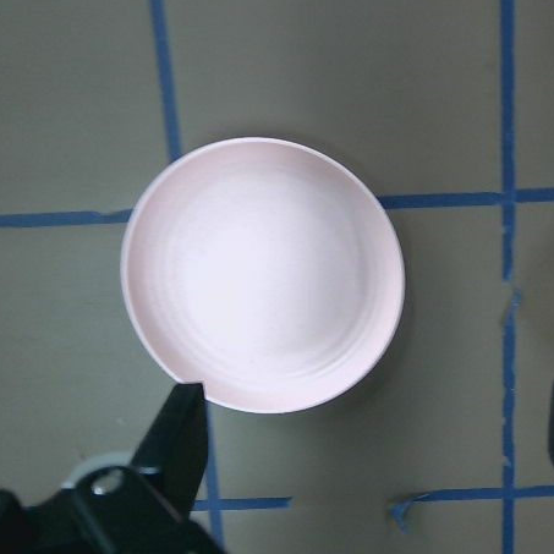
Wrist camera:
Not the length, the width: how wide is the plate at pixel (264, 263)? Around 7.8 in across.
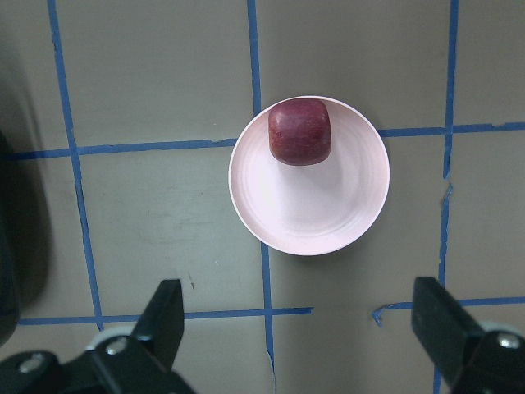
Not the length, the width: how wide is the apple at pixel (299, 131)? Around 2.6 in across.
